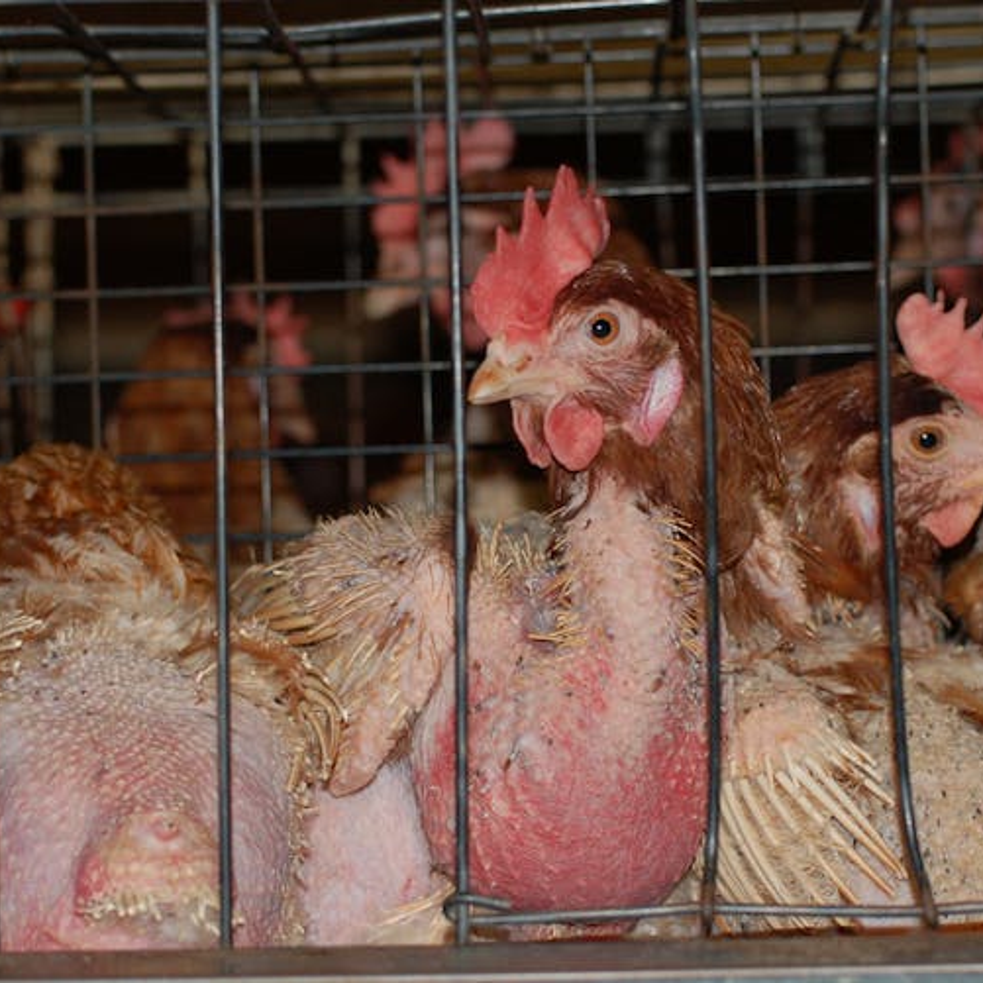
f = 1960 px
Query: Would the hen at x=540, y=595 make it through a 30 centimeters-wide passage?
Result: Yes.
